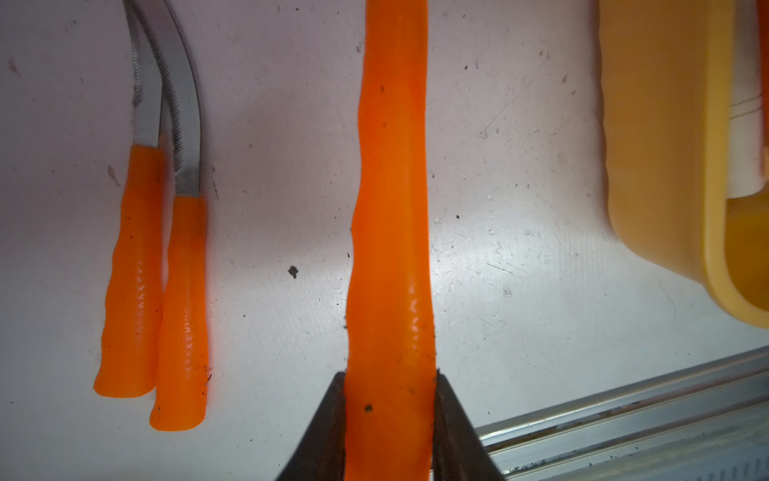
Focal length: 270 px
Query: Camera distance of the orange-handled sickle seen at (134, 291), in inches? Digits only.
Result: 6.1
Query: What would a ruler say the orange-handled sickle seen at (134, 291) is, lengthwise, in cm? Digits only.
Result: 14.2
